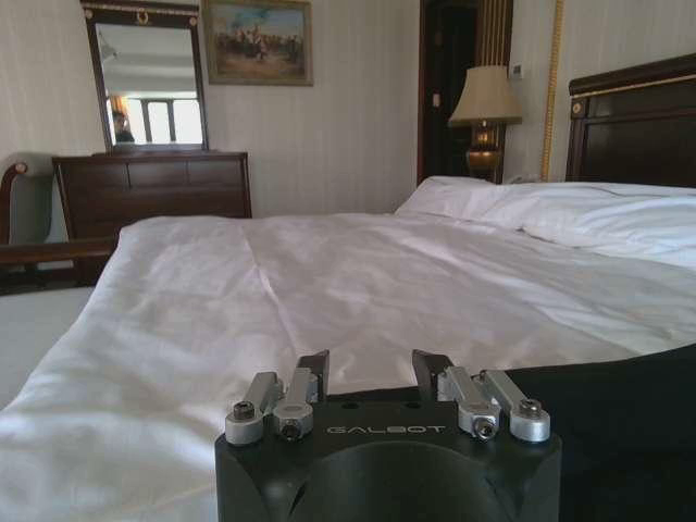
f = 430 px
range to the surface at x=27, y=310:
1155 mm.
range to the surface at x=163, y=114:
3092 mm.
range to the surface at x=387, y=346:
522 mm.
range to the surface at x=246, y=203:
3011 mm.
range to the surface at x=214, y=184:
2908 mm.
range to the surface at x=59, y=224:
2846 mm.
